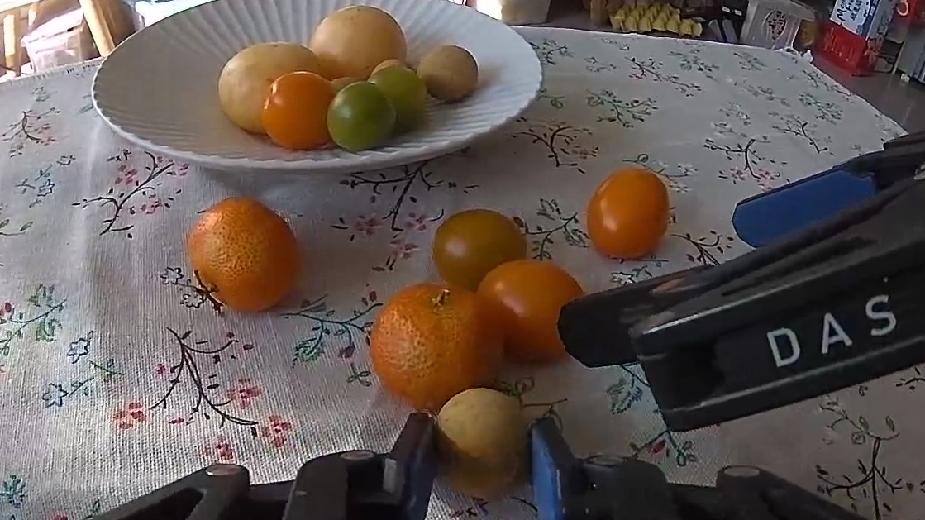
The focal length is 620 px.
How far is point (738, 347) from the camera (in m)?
0.087
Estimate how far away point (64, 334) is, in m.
0.170
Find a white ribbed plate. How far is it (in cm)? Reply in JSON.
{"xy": [157, 90], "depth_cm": 25.0}
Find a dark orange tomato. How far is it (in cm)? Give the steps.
Location: (630, 206)
Endpoints: (628, 168), (628, 258)
Apparent span = 258 - 168 = 90 px
Actual span ≈ 3.5 cm
Depth = focal length * actual span / apparent span = 620 * 3.5 / 90 = 24.1 cm
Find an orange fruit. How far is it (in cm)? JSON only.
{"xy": [244, 255], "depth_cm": 17.5}
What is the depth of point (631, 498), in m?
0.088
